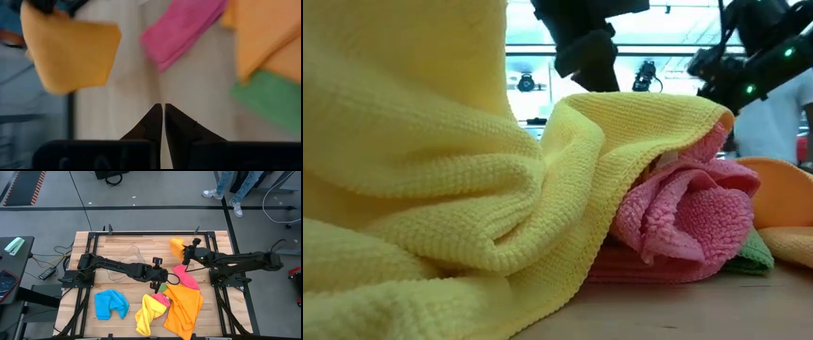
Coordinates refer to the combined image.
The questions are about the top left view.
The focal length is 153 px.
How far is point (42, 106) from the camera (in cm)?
229.0
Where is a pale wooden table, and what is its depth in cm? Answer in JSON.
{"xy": [197, 94], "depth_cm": 24.4}
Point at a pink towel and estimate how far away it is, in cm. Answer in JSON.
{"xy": [181, 29], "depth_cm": 24.9}
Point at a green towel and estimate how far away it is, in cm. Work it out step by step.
Pixel: (268, 101)
Endpoints: (263, 116), (284, 77)
Span in pixels = √((284 - 263)² + (116 - 77)²) = 44 px
Real span ≈ 5.1 cm
Distance = focal length × real span / span in pixels = 153 × 5.1 / 44 = 17.7 cm
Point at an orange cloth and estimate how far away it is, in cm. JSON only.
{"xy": [263, 34], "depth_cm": 18.1}
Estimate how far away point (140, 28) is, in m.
0.327
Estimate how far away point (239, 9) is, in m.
0.203
